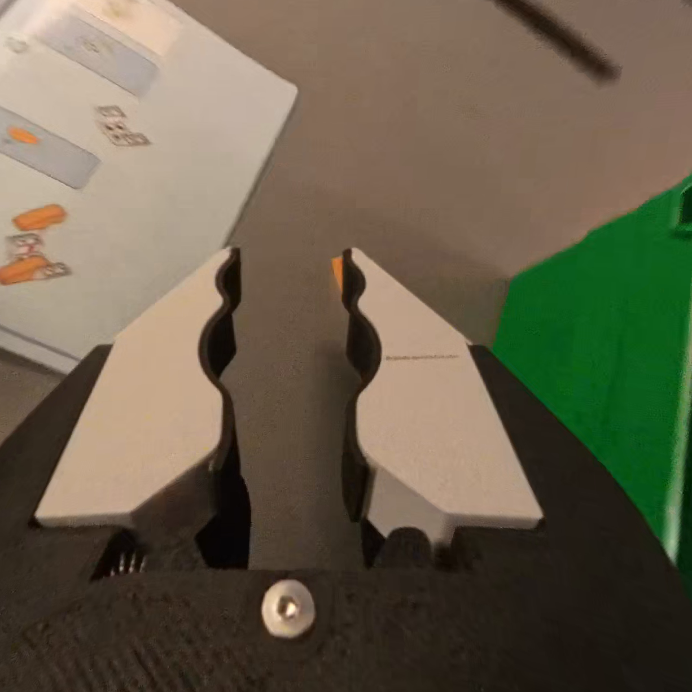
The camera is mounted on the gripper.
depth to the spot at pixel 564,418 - 181mm
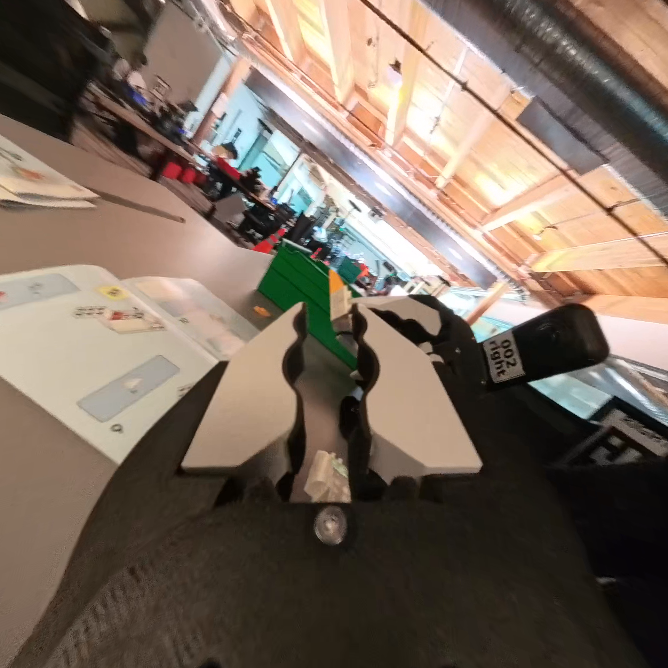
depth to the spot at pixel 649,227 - 3249mm
